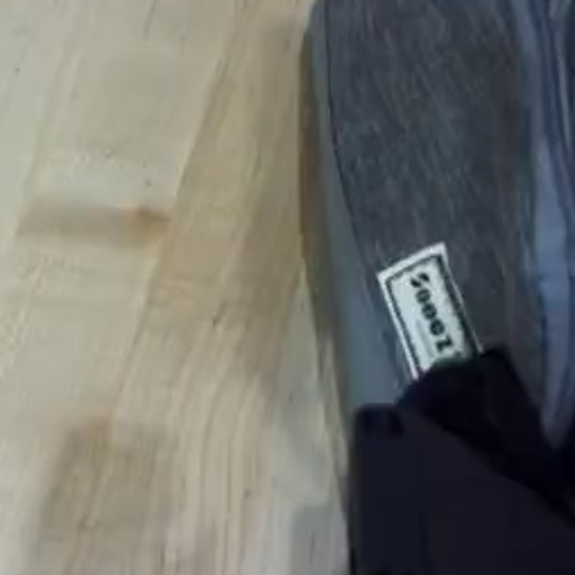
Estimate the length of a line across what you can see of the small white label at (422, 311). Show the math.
Actual span ≈ 1.9 cm
Opposite edges: (394, 321), (461, 299)
Apparent span = √((461 − 394)² + (321 − 299)²) = 71 px
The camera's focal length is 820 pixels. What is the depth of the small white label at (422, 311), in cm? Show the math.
Depth = focal length × actual span ÷ apparent span = 820 × 1.9 ÷ 71 = 21.9 cm
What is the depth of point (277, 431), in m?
0.244
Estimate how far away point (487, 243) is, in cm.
21.0
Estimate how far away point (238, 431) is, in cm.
24.2
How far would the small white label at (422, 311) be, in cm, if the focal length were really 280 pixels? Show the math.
Depth = focal length × actual span ÷ apparent span = 280 × 1.9 ÷ 71 = 7.5 cm
